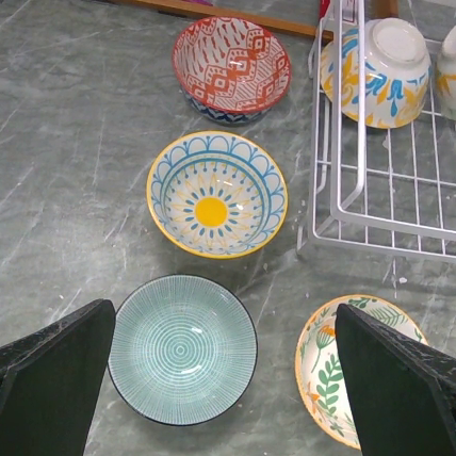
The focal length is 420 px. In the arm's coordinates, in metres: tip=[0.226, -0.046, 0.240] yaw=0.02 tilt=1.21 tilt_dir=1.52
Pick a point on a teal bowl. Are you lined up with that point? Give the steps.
Teal bowl: at (183, 343)
Going straight down, the gripper lands at: (185, 363)
Gap right in the picture ~ -0.003 m
Gap up in the picture ~ 0.017 m
Picture right, in the arm's axes = (cos(yaw), sin(yaw)) = (cos(0.02), sin(0.02)) = (1.000, 0.020)
Picture up, in the arm's axes = (-sin(yaw), cos(yaw)) = (-0.020, 1.000)
Move = gap right * picture right + gap up * picture up = -0.003 * (1.000, 0.020) + 0.017 * (-0.020, 1.000) = (-0.003, 0.017) m
Goal = tip + move = (0.226, -0.046) + (-0.003, 0.017) = (0.223, -0.029) m
Distance to move = sqrt((-0.003)**2 + 0.017**2) = 0.017 m
Lined up (within 0.02 m)? 0.017 < 0.02, so yes
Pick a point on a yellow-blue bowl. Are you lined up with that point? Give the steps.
Yellow-blue bowl: at (217, 191)
Going straight down, the gripper lands at: (185, 363)
Gap right in the picture ~ 0.024 m
Gap up in the picture ~ 0.167 m
Picture right, in the arm's axes = (cos(yaw), sin(yaw)) = (cos(0.02), sin(0.02)) = (1.000, 0.020)
Picture up, in the arm's axes = (-sin(yaw), cos(yaw)) = (-0.020, 1.000)
Move = gap right * picture right + gap up * picture up = 0.024 * (1.000, 0.020) + 0.167 * (-0.020, 1.000) = (0.021, 0.167) m
Goal = tip + move = (0.226, -0.046) + (0.021, 0.167) = (0.247, 0.121) m
Distance to move = sqrt(0.021**2 + 0.167**2) = 0.168 m
Lined up (within 0.02 m)? 0.168 >= 0.02, so no
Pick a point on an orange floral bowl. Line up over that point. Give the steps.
Orange floral bowl: at (231, 64)
Going straight down, the gripper lands at: (185, 363)
Gap right in the picture ~ 0.035 m
Gap up in the picture ~ 0.317 m
Picture right, in the arm's axes = (cos(yaw), sin(yaw)) = (cos(0.02), sin(0.02)) = (1.000, 0.020)
Picture up, in the arm's axes = (-sin(yaw), cos(yaw)) = (-0.020, 1.000)
Move = gap right * picture right + gap up * picture up = 0.035 * (1.000, 0.020) + 0.317 * (-0.020, 1.000) = (0.029, 0.318) m
Goal = tip + move = (0.226, -0.046) + (0.029, 0.318) = (0.255, 0.272) m
Distance to move = sqrt(0.029**2 + 0.318**2) = 0.319 m
Already lined up (within 0.02 m)? 0.319 >= 0.02, so no
